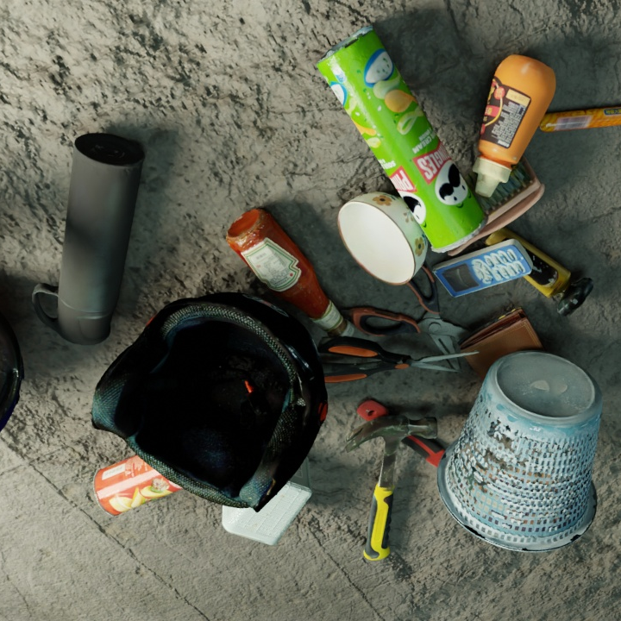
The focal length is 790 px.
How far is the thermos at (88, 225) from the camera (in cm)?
86.7
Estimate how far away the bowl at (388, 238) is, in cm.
91.4
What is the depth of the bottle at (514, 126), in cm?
84.9
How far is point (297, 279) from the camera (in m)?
0.92
